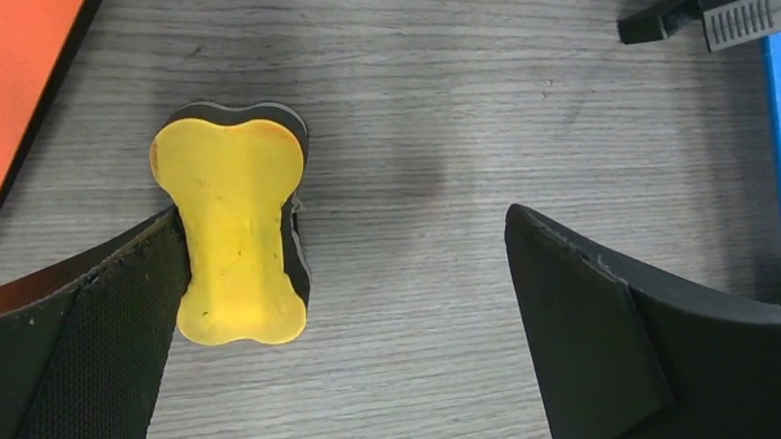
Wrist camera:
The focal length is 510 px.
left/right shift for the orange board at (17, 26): 8.0cm left
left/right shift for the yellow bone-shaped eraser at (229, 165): 3.1cm left
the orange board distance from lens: 12.0cm
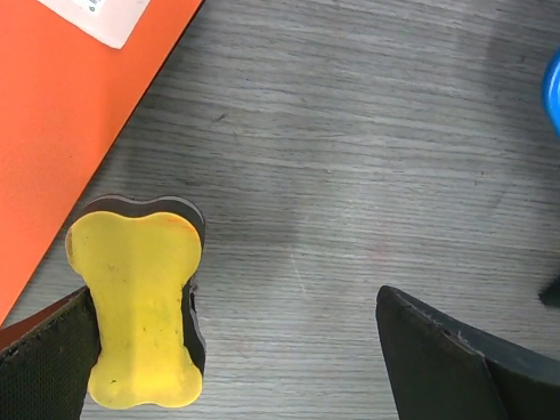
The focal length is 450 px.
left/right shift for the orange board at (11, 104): 7.5cm left
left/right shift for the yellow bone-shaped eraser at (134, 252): 3.1cm left
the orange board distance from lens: 14.3cm
